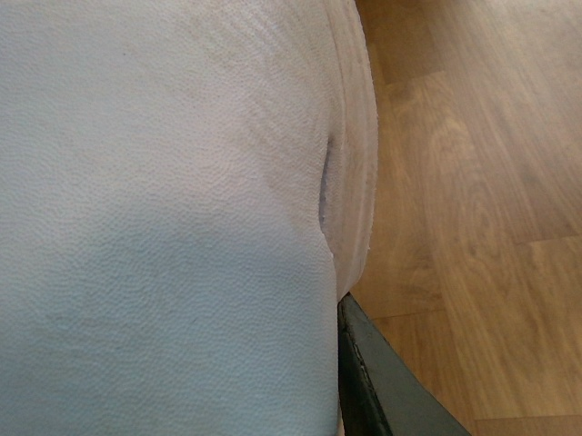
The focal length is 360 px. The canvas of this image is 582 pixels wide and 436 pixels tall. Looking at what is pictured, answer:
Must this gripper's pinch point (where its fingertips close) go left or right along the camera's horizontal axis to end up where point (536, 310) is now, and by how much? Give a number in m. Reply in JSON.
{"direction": "right", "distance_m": 0.252}

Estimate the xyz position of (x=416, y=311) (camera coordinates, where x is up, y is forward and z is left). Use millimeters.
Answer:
(-103, 420, -146)

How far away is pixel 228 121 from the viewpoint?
0.215 ft

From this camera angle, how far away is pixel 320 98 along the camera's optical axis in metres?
0.079

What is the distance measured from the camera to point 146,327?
0.058 meters

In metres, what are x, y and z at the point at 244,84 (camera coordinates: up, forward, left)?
(0.026, 0.069, 0.009)

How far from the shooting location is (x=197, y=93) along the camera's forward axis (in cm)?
6.6

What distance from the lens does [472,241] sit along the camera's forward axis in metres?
0.428

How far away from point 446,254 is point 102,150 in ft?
1.420

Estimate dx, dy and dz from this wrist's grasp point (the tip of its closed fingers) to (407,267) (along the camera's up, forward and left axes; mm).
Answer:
(-33, 342, -135)

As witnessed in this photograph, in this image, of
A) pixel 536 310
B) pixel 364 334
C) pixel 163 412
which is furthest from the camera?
pixel 536 310

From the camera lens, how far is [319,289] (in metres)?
0.072

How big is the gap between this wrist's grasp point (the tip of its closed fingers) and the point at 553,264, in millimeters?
408

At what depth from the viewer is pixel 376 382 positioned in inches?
2.62

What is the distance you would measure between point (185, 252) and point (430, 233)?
43.0 centimetres

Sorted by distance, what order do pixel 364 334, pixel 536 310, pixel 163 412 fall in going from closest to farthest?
pixel 163 412 → pixel 364 334 → pixel 536 310

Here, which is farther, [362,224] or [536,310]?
[536,310]

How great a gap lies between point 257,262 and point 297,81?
3.9 cm

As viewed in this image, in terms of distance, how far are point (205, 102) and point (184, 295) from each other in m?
0.035

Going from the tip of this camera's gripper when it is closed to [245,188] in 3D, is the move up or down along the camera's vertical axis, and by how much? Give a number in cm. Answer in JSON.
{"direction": "up", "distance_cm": 2.8}

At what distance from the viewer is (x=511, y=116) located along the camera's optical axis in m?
0.475

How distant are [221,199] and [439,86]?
55.6 centimetres

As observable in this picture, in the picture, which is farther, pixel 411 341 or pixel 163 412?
pixel 411 341

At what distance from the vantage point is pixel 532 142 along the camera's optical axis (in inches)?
17.77

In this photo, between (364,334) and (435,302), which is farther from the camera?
(435,302)

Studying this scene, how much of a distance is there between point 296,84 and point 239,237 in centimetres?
3.5

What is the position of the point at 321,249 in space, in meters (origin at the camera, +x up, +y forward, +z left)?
(-0.006, 0.074, -0.006)
